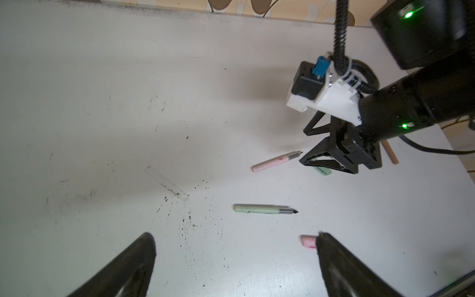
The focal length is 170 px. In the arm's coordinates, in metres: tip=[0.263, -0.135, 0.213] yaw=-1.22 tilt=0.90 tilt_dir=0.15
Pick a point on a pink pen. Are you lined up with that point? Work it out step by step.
Pink pen: pixel (287, 157)
Where the gripper would land if it went straight down: (206, 232)
Gap right in the image: about 0.158 m
Gap up in the image: about 0.130 m
Image right, in the arm's axes = (cos(yaw), sin(yaw)) = (cos(-1.22), sin(-1.22)) = (0.344, -0.939)
Image up, in the arm's axes = (-sin(yaw), cos(yaw)) = (0.939, 0.344)
Move = gap right * image right + gap up * image up = 0.158 * (0.344, -0.939) + 0.130 * (0.939, 0.344) = (0.176, -0.104) m
Target = tip + move = (0.263, -0.135) + (0.176, -0.104) = (0.439, -0.239) m
Distance to move = sqrt(0.176^2 + (-0.104)^2) = 0.204 m
Lined up (within 0.02 m)? 0.204 >= 0.02, so no
